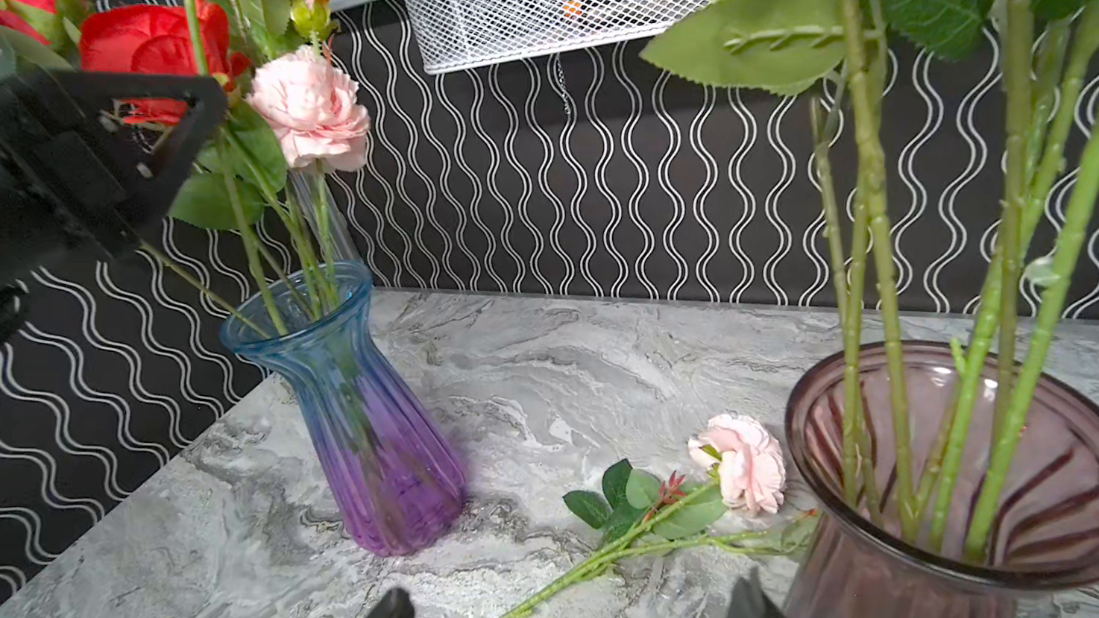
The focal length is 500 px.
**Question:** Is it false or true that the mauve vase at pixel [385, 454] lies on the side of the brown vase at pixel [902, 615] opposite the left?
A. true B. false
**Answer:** B

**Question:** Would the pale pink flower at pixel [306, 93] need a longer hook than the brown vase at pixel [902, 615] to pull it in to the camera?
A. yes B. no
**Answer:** A

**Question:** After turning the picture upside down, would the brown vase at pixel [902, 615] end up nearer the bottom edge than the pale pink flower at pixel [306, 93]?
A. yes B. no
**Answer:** B

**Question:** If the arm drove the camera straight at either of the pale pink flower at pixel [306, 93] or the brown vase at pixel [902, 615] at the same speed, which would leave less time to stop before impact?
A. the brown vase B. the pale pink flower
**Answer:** A

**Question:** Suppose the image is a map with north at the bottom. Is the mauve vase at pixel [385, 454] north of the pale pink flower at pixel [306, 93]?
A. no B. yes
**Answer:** B

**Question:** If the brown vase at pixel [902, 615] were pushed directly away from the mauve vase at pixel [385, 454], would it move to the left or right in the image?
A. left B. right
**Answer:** B

